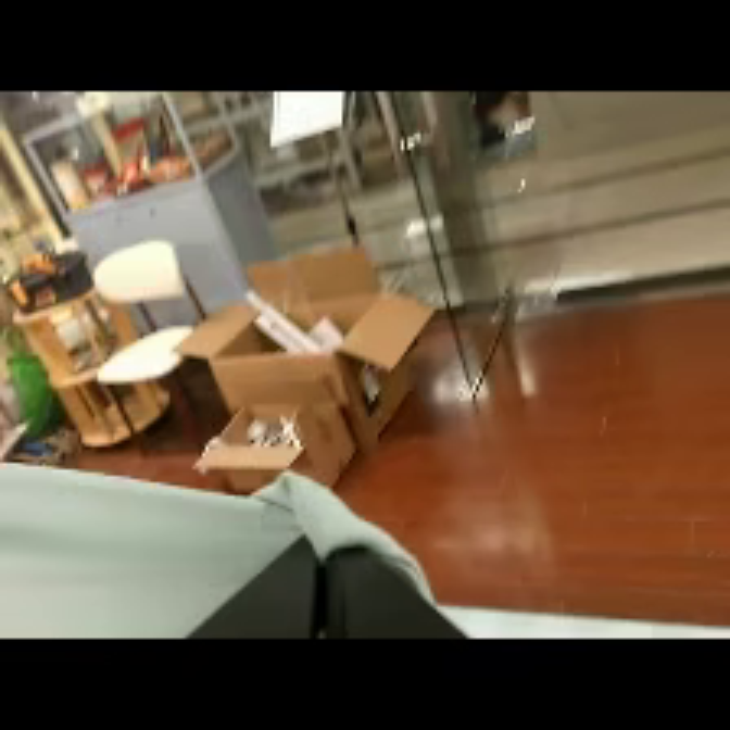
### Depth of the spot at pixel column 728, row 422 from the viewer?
101.4 cm

